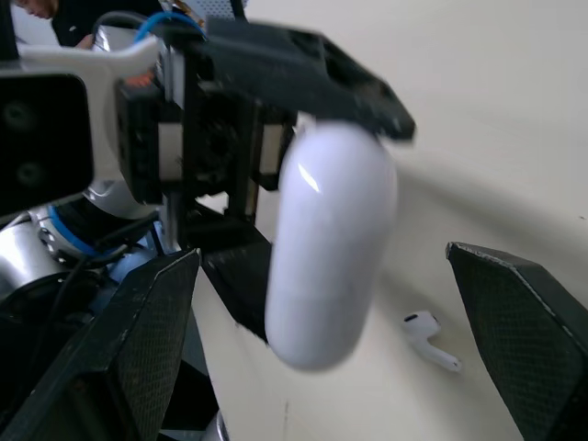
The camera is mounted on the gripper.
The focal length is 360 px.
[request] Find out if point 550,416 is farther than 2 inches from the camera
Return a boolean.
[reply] true
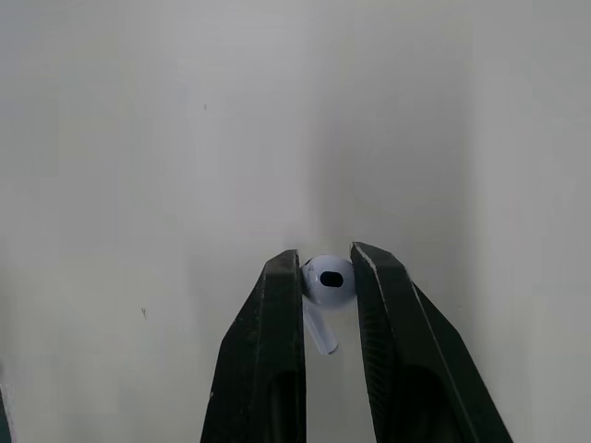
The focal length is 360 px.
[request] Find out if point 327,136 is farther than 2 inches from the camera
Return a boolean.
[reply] true
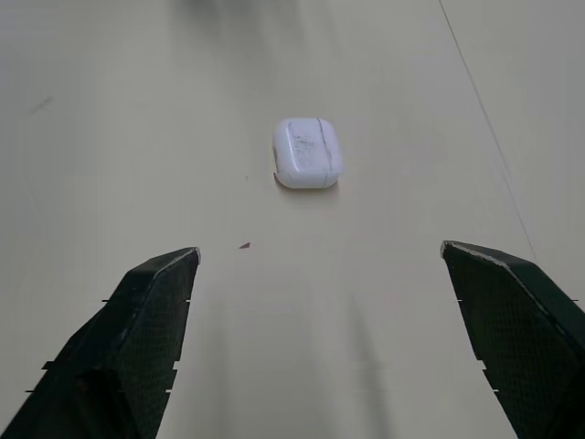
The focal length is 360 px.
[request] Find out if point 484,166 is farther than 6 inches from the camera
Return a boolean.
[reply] true
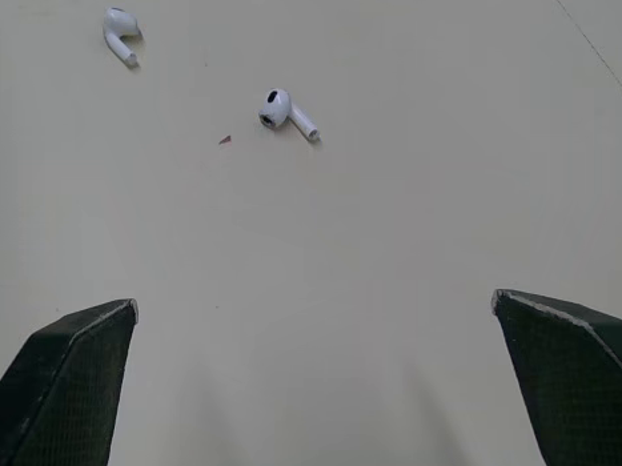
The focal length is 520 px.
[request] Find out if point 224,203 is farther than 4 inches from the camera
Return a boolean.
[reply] true
